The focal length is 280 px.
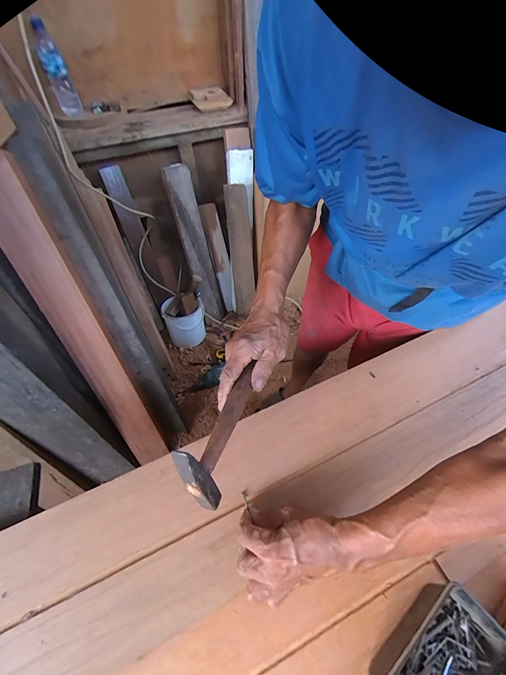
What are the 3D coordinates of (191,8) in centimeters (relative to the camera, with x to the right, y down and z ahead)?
(-21.1, -112.8, 97.7)

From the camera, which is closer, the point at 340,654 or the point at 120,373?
the point at 340,654

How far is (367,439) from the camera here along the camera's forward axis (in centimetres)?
45.3

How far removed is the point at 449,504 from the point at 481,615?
0.133 m

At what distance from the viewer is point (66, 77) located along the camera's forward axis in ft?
3.402

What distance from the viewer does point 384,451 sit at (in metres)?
0.440

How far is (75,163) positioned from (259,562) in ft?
4.404

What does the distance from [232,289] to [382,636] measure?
1.325 metres

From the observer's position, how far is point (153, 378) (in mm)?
928

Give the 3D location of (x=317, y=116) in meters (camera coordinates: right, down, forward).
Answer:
(0.059, -0.204, 0.262)

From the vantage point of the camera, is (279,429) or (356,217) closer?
(356,217)

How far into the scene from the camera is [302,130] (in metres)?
0.281

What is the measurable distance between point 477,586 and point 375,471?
163 millimetres

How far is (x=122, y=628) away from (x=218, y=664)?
12.1 centimetres

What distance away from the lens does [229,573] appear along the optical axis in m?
0.364

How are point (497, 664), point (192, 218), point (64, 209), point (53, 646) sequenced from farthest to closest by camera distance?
point (192, 218) > point (64, 209) > point (53, 646) > point (497, 664)

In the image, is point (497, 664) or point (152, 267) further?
point (152, 267)

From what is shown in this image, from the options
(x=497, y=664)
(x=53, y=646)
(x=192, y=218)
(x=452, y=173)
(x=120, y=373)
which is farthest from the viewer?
(x=192, y=218)

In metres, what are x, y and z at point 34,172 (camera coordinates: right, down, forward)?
(-0.507, -0.382, 0.659)

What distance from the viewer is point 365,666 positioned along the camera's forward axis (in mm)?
318

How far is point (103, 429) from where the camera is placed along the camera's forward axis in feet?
2.788

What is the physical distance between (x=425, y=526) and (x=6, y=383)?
80.0 centimetres

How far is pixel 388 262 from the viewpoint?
366mm
